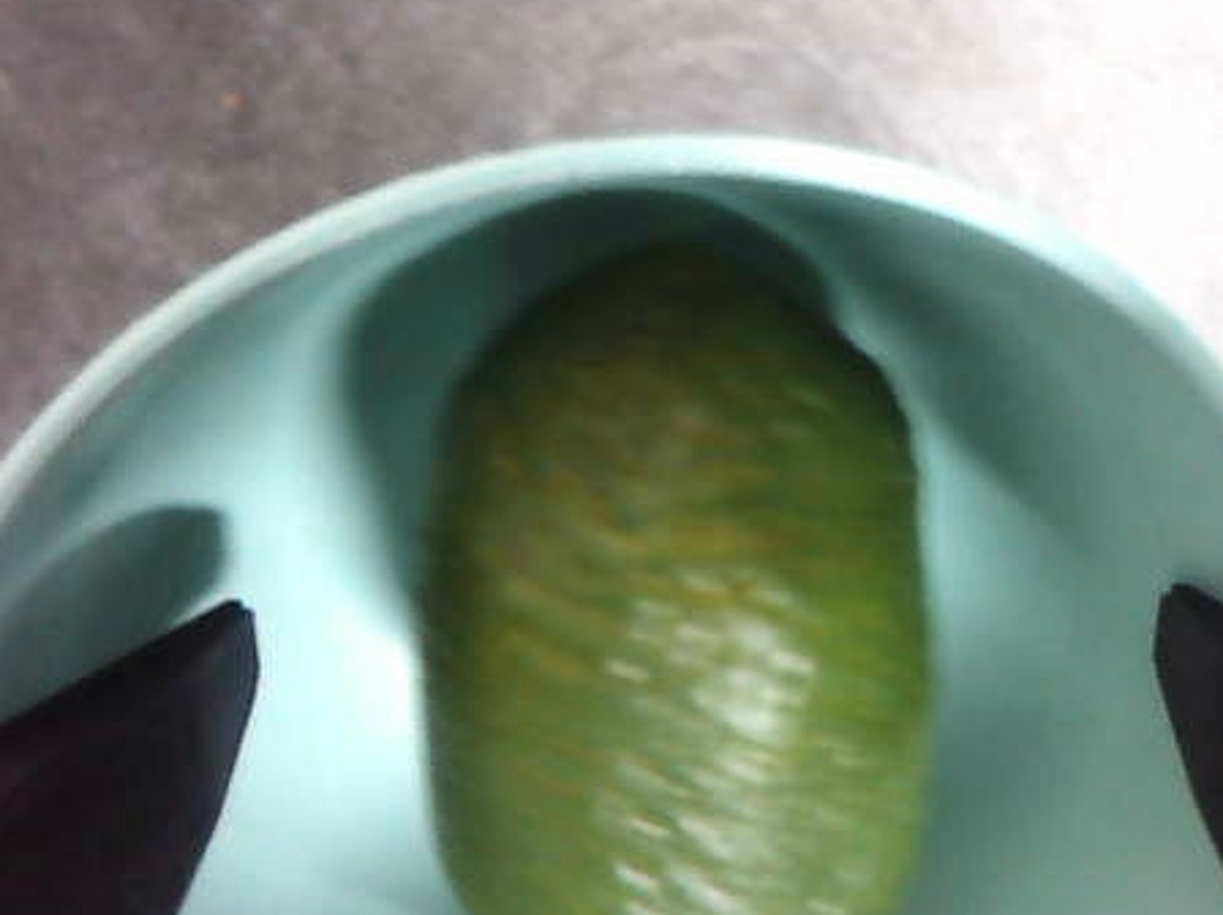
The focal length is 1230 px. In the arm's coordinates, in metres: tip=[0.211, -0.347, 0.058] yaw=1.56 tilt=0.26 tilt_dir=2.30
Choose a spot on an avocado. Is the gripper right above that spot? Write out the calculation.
Avocado: at (679, 600)
Going straight down, the gripper lands at: (722, 628)
Error right in the image ≈ -0.006 m
Error up in the image ≈ 0.008 m
Image right, in the arm's axes = (cos(yaw), sin(yaw)) = (cos(1.56), sin(1.56)) = (0.011, 1.000)
Image up, in the arm's axes = (-sin(yaw), cos(yaw)) = (-1.000, 0.011)
Move = error right × image right + error up × image up = -0.006 × (0.011, 1.000) + 0.008 × (-1.000, 0.011) = (-0.008, -0.006) m
New position = tip + move = (0.211, -0.347) + (-0.008, -0.006) = (0.203, -0.353) m
Length of the move = √((-0.008)² + (-0.006)²) = 0.010 m
Lined up (within 0.02 m)? 0.010 < 0.02, so yes
